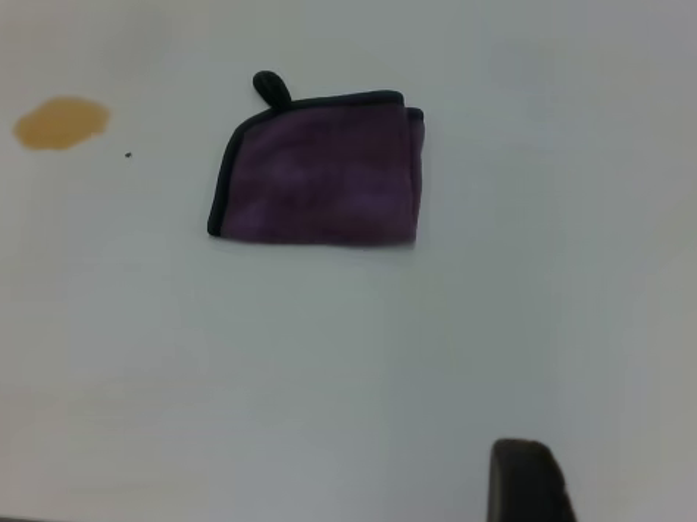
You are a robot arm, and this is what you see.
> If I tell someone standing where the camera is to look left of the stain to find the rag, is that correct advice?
No.
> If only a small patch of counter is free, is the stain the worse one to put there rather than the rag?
No.
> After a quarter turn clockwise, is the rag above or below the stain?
Below.
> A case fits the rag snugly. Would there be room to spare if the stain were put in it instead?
Yes.
